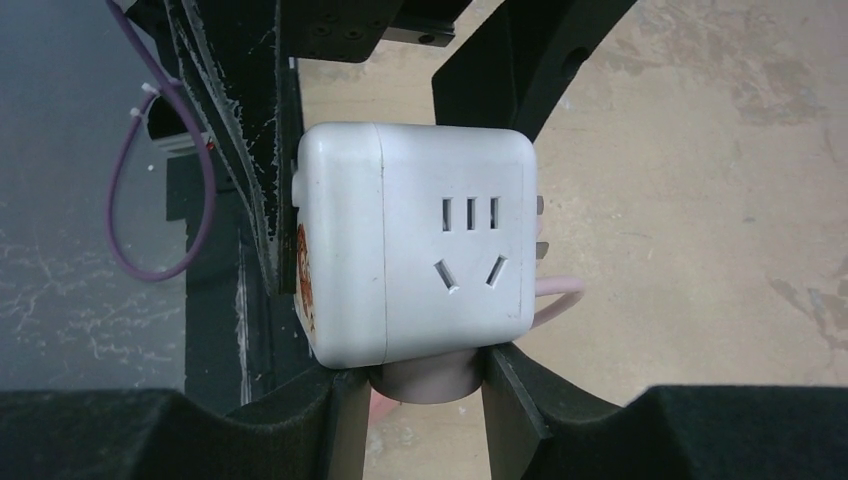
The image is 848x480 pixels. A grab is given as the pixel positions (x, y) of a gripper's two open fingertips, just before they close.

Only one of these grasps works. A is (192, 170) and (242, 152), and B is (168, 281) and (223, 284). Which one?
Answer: A

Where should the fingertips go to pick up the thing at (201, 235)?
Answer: [[195, 203], [239, 189]]

